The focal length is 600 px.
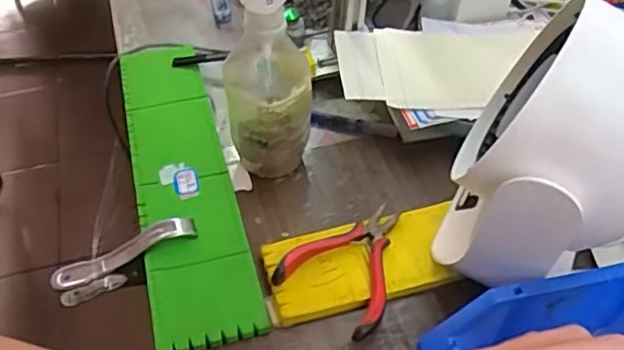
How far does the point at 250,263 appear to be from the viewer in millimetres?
479

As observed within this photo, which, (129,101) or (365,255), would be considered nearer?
(365,255)

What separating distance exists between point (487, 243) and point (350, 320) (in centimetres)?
11.8

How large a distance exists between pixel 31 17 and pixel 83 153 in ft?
3.577

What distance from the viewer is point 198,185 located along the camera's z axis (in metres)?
0.530

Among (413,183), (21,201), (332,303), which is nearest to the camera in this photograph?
(332,303)

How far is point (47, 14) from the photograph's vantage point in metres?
2.384

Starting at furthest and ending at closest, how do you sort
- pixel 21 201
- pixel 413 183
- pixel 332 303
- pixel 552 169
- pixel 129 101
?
pixel 21 201 > pixel 129 101 > pixel 413 183 > pixel 332 303 > pixel 552 169

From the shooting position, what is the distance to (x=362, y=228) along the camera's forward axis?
0.486m

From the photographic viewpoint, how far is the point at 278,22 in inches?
17.23

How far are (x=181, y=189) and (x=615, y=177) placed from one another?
34.0cm

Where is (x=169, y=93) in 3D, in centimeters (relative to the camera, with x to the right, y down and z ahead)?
(-15.0, -8.6, 62.1)

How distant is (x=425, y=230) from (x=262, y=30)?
0.682 ft

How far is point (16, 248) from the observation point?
5.324 feet

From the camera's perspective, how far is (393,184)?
550 mm

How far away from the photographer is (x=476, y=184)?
38.9 centimetres

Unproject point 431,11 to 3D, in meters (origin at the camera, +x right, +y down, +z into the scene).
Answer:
(0.128, -0.175, 0.636)

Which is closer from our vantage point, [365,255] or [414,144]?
[365,255]

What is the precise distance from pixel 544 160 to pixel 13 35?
242.6cm

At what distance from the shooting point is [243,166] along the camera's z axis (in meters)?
0.560

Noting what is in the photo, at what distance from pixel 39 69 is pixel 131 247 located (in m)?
1.685

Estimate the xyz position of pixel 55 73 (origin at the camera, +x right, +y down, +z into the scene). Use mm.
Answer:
(-843, -333, 1919)

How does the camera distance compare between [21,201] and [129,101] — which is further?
[21,201]
